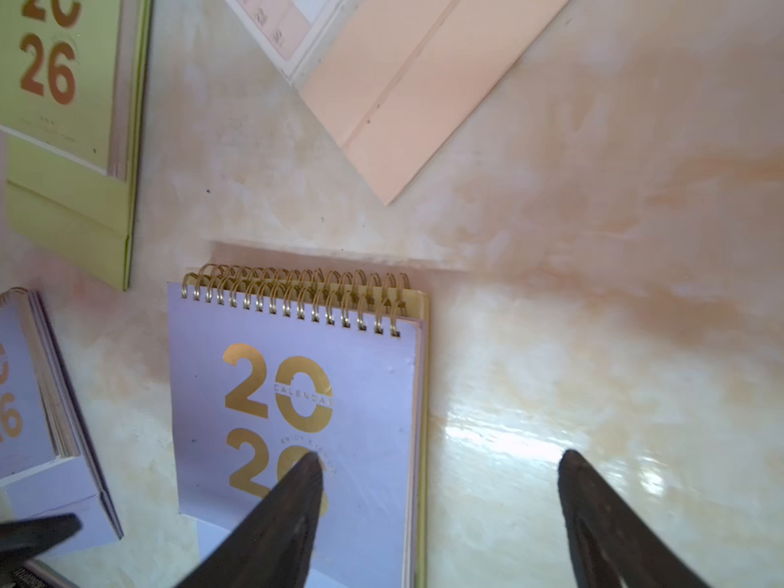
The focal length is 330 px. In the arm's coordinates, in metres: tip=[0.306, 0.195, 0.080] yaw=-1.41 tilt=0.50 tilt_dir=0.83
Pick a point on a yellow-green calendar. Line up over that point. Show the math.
Yellow-green calendar: pixel (67, 52)
Spot straight below the gripper: (483, 388)
Offset right in the picture ≈ -0.275 m
Offset up in the picture ≈ 0.182 m
Picture right, in the arm's axes = (cos(yaw), sin(yaw)) = (cos(-1.41), sin(-1.41)) = (0.160, -0.987)
Picture up, in the arm's axes = (-sin(yaw), cos(yaw)) = (0.987, 0.160)
Move = offset right * picture right + offset up * picture up = -0.275 * (0.160, -0.987) + 0.182 * (0.987, 0.160) = (0.136, 0.301) m
New position = tip + move = (0.306, 0.195) + (0.136, 0.301) = (0.442, 0.496) m
Distance to move = sqrt(0.136^2 + 0.301^2) = 0.330 m
Lined up already (within 0.02 m)? 0.330 >= 0.02, so no
